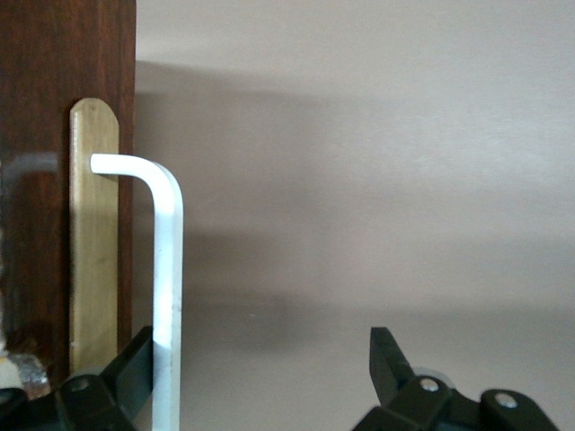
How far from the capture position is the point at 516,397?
9.8 cm

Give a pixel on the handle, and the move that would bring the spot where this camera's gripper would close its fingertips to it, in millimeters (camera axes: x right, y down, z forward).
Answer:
[166, 268], offset (-35, -44, -36)

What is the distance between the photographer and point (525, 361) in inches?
10.47

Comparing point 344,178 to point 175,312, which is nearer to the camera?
point 175,312

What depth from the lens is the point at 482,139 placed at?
0.855 feet

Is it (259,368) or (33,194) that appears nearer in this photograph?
(33,194)

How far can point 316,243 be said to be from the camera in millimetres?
274

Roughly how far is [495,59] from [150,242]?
0.30 meters

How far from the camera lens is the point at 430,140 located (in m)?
0.26

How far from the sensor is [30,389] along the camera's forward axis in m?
0.11

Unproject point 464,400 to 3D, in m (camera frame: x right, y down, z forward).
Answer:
(0.054, 0.056, 0.107)

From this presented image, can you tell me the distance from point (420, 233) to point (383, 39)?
0.494 ft

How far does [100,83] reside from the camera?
136mm

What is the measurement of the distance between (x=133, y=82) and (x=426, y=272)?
233 mm

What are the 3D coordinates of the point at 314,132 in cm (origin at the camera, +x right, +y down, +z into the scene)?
(1.8, -6.7, 27.0)

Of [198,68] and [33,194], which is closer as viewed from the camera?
[33,194]

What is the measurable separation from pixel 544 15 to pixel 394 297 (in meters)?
0.23

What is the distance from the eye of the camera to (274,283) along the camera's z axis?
0.910 ft
